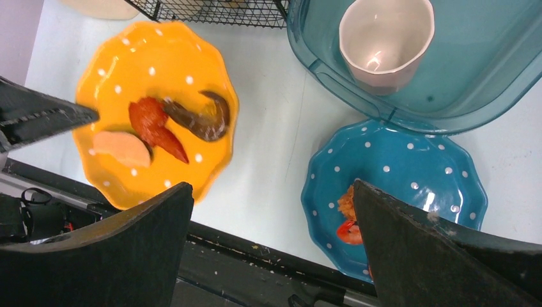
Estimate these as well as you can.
1. how far away is pixel <170, 203> from the blue plate near <409, 173>
Tell me briefly.
Somewhere around 0.291 meters.
2. Depth check: is the teal tub near <486, 70> in front of pixel <169, 110> from the camera's point of view? Write 1 for yes and 0 for no.
0
3. Using depth, how far is the teal tub near <486, 70> from pixel <169, 110>? Tell me briefly.
Approximately 0.350 meters.
